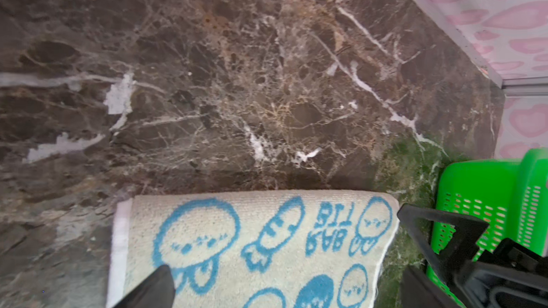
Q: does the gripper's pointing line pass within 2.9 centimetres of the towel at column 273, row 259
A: No
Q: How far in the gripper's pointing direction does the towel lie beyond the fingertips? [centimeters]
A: 6.7
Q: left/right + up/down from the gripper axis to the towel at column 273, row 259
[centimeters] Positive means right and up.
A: -0.7, -7.1
